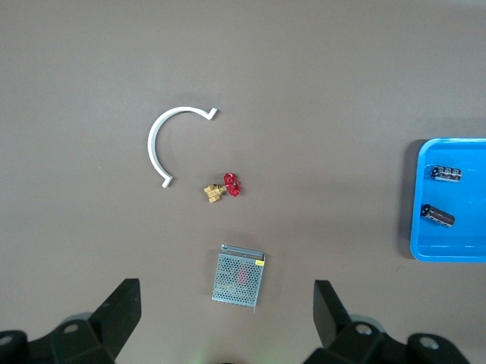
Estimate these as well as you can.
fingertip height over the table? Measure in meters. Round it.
0.48 m
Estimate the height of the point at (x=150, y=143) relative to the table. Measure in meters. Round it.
0.02 m
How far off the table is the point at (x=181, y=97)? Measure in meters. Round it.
0.00 m
